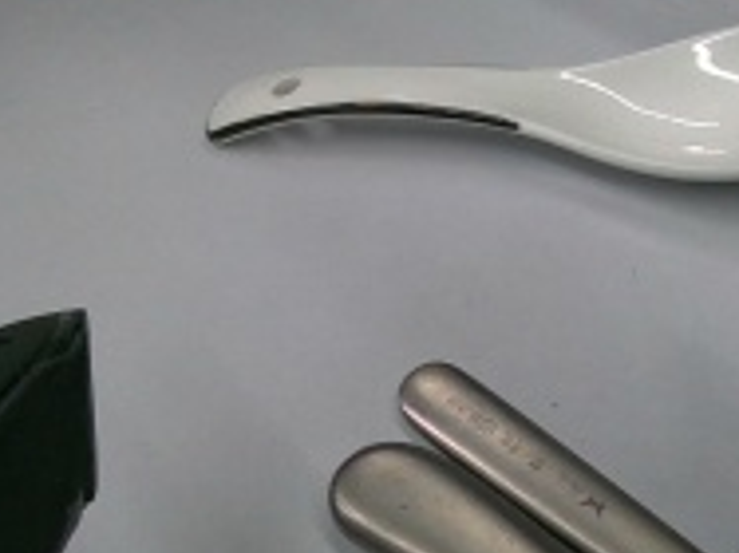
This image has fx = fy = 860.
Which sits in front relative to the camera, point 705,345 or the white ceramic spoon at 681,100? Point 705,345
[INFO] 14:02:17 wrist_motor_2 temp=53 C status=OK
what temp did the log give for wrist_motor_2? 53 C
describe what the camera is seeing A white spoon lies on a plain light grey surface, with two metal handles at the bottom and a dark object at the left edge.
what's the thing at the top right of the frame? It's a white, glossy spoon with a curved handle.
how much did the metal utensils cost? I can't tell what they cost from a photo.
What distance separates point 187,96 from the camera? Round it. Approx. 0.20 meters
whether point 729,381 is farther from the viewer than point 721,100 Nope
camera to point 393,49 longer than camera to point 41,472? Yep
